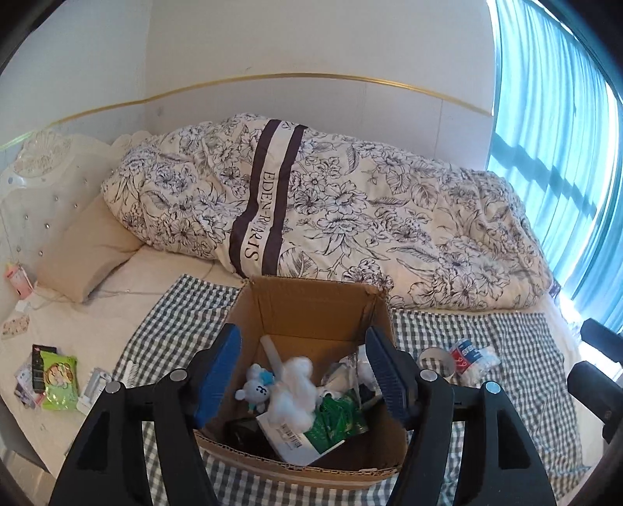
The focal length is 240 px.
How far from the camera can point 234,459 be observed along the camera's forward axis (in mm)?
178

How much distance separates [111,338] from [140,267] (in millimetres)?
272

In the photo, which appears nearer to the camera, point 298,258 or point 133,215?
point 298,258

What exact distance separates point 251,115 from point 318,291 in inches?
28.51

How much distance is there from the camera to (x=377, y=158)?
2.354ft

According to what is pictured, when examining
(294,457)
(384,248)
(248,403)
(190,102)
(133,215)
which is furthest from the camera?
(190,102)

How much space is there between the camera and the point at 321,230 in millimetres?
623

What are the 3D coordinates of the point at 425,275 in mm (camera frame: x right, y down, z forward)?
(280, 20, 496)

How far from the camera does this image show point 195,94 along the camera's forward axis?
1.004m

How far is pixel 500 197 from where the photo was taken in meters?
0.573

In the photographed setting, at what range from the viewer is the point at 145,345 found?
15.61 inches

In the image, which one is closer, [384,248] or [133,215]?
[384,248]

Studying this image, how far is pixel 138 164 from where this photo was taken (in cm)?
60.3

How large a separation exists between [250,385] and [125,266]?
1.942 ft

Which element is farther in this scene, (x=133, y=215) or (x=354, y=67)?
(x=354, y=67)

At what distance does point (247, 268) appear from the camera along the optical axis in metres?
0.543

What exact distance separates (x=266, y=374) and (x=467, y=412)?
32.9cm

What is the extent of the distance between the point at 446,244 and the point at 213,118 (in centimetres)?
127.0

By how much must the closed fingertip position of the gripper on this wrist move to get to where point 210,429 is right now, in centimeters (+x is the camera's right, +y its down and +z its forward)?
(-11.6, 17.2, 10.7)

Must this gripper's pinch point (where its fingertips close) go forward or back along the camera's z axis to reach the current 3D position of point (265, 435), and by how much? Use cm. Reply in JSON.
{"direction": "forward", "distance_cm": 12.0}

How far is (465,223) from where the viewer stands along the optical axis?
0.596 m

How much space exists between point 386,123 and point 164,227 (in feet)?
3.483

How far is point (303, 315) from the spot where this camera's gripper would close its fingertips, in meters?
0.288

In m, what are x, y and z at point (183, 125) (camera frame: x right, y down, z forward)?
(-0.699, -0.840, 1.117)

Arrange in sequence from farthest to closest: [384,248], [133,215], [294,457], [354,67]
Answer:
[354,67] > [133,215] > [384,248] > [294,457]

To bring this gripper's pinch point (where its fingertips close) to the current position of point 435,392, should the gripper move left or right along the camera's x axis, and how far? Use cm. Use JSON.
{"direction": "right", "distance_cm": 4.8}

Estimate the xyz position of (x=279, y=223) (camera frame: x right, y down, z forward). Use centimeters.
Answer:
(-6.3, -12.2, 66.6)
